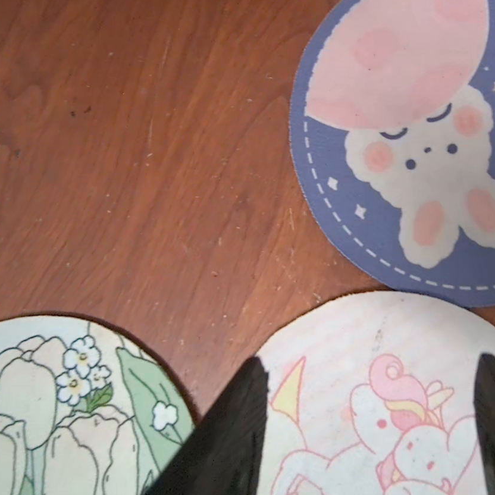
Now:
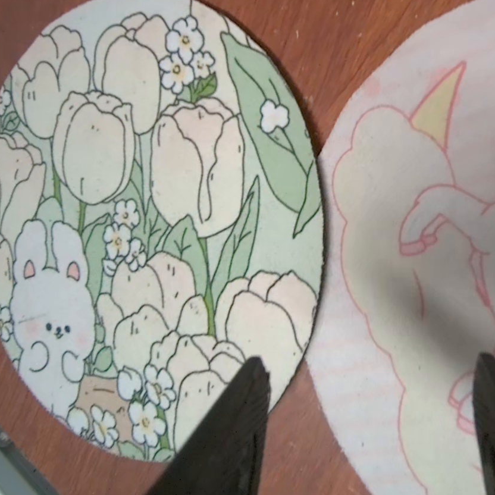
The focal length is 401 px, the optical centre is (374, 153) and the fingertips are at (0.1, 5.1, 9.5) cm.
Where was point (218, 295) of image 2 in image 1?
out of view
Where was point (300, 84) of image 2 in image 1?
[186, 383]
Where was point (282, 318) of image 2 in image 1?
out of view
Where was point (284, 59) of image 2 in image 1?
[172, 364]
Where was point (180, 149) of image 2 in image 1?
[75, 457]
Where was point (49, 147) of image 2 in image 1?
out of view
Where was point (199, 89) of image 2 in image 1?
[96, 399]
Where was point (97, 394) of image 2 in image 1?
out of view
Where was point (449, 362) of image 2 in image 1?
out of view
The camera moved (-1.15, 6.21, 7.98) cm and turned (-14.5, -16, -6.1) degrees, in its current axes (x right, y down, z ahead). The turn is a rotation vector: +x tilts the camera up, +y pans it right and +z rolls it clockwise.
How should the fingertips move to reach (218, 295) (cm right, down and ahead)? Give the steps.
In image 1: out of view, so can't triangulate
Depth: about 14.9 cm
Right of the camera: about -5.8 cm
Down from the camera: about 4.9 cm
From the fingertips = (right, down, depth) - fingertips = (-5.8, 4.9, 14.9) - (0.1, 5.1, 9.5) = (-5.9, -0.2, 5.4) cm
Between the fingers? no
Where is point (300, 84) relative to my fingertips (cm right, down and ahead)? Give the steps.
In image 1: (186, 383)
Lens distortion: small, but non-square pixels can throw off triangulation
Depth: about 13.9 cm
Right of the camera: about -2.6 cm
Down from the camera: about -2.2 cm
From the fingertips = (right, down, depth) - fingertips = (-2.6, -2.2, 13.9) - (0.1, 5.1, 9.5) = (-2.7, -7.3, 4.4) cm
Between the fingers? no
